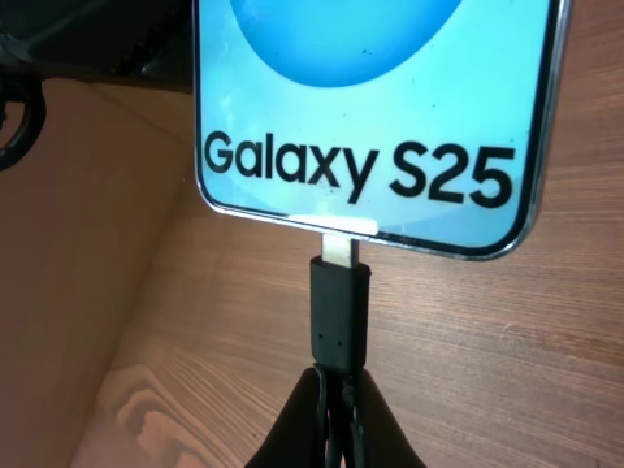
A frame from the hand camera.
<question>If I'm looking through this camera, how far away is point (412, 73)?</question>
<answer>~6.5 cm</answer>
<question>Quick check: how far is point (25, 65) from point (87, 46)?</question>
<answer>~1.7 cm</answer>
<question>I'd like to know the distance between point (243, 319) and point (412, 73).</question>
<answer>~55.3 cm</answer>
<question>How far off is point (211, 20) from point (76, 330)?</question>
<answer>~83.8 cm</answer>
<question>Compute the depth difference, point (243, 319) minus point (494, 423).</question>
<answer>~27.5 cm</answer>
<question>What margin of depth does point (76, 330) have over point (211, 20)?</question>
<answer>~70.0 cm</answer>
